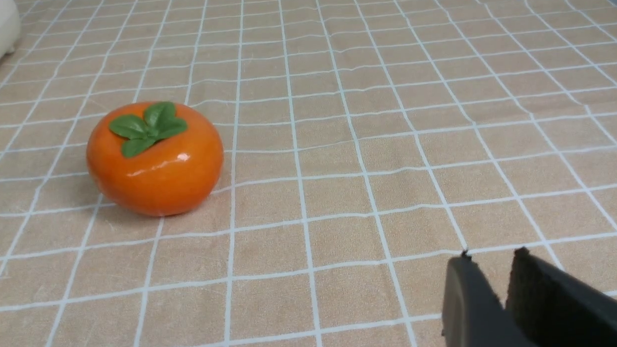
The camera is separated from the point at (597, 298) by 9.0 centimetres.
The camera is separated from the point at (427, 187) by 31.5 centimetres.
The camera is separated from the point at (551, 208) by 29.3 centimetres.
The camera is separated from the point at (376, 331) by 23.7 centimetres.
